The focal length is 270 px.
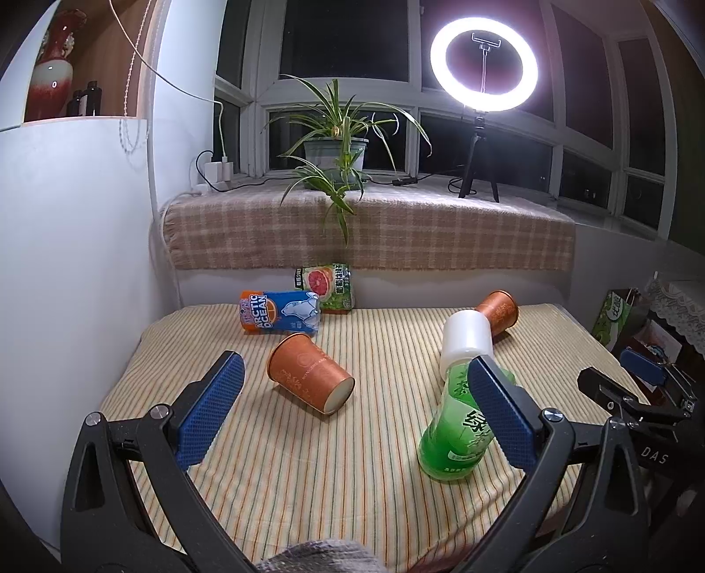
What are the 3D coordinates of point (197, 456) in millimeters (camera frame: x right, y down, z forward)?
(-49, 56, 61)

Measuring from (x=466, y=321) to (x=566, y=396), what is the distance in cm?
20.3

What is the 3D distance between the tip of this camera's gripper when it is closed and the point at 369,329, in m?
0.31

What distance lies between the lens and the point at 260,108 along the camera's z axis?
97.2cm

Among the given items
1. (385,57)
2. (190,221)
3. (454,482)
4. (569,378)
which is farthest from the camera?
(385,57)

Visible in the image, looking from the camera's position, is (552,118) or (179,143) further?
(552,118)

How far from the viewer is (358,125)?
52.7 cm

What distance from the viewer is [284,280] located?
51.2cm

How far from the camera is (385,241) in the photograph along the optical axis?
19.18 inches

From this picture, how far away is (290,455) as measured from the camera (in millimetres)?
227

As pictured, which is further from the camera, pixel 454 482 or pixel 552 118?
pixel 552 118

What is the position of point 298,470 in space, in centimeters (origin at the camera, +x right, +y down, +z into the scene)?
(-5.4, 18.6, 21.2)

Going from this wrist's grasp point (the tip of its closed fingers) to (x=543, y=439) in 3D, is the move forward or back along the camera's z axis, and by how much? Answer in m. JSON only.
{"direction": "back", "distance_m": 0.076}

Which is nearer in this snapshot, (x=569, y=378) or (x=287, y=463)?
(x=287, y=463)

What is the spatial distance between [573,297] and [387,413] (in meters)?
0.66

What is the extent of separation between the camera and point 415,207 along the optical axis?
0.46 meters

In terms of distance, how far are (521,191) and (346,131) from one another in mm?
1223

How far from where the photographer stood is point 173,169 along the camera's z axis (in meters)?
0.47

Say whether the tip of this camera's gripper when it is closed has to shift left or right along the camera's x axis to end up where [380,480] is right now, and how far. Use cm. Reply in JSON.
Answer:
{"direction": "right", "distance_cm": 2.6}

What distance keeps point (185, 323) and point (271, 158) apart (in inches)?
37.57

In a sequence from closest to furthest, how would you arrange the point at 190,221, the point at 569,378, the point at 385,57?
the point at 569,378 < the point at 190,221 < the point at 385,57

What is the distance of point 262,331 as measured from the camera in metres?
0.41

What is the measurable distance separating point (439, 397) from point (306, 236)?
340 millimetres

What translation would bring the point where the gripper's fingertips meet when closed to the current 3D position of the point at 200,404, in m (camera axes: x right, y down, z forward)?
(-0.049, 0.005, -0.061)

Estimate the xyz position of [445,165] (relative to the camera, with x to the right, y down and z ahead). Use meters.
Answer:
(0.440, -0.540, 1.167)

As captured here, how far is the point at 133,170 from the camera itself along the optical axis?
348 millimetres

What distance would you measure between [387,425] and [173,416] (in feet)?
0.84
